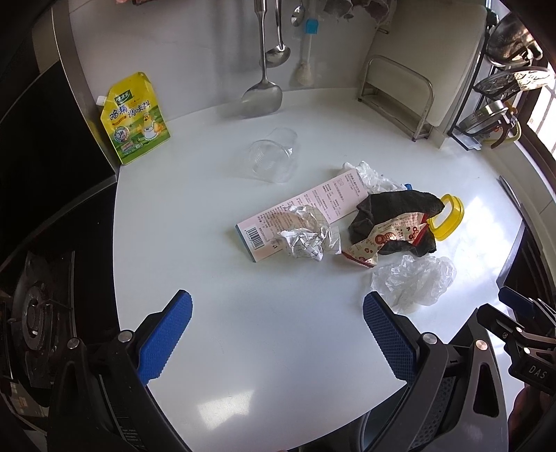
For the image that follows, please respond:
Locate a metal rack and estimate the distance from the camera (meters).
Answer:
(396, 94), 0.396 meters

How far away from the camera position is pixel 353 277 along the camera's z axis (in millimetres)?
249

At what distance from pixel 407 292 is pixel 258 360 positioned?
0.193m

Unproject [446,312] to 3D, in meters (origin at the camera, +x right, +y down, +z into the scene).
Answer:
(0.239, 0.113, 0.216)

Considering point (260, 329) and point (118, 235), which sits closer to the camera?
point (260, 329)

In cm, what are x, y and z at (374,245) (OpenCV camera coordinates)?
(10.9, 1.5, 22.3)

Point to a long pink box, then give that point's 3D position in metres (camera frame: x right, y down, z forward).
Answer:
(340, 198), at (0.087, -0.048, 0.287)

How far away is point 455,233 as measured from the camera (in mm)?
284

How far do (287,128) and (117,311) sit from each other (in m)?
0.451

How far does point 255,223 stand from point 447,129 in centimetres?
55.4

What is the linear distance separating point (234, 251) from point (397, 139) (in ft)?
1.469

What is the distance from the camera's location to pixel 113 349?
0.053 metres

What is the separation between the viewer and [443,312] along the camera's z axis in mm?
217

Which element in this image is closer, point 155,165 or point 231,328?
point 231,328

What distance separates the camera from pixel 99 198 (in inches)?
12.45

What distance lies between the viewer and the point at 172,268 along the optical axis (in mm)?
251

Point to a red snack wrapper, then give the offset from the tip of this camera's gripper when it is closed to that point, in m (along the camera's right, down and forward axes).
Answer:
[386, 240], offset (0.119, -0.026, 0.083)

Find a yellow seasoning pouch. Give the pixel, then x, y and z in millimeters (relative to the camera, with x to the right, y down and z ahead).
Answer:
(136, 120), at (-292, -230, 321)

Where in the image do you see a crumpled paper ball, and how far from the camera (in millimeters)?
(306,236), 226 millimeters

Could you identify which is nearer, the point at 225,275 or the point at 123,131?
the point at 225,275

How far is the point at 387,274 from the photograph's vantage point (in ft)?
0.757

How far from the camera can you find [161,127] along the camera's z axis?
0.369 meters

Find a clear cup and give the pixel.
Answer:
(273, 156)
